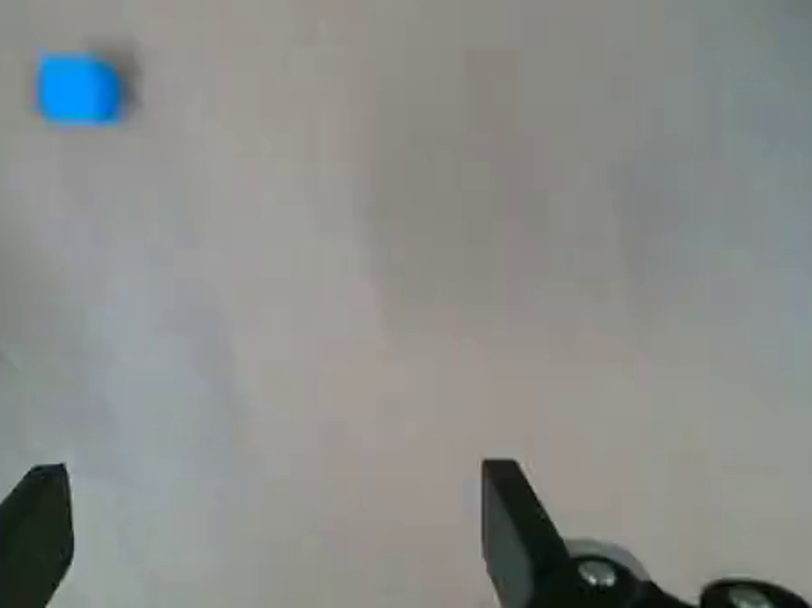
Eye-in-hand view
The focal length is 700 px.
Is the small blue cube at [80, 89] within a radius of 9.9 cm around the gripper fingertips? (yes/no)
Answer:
no
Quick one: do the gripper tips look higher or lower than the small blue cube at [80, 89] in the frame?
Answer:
lower
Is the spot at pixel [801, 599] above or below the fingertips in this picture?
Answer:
below
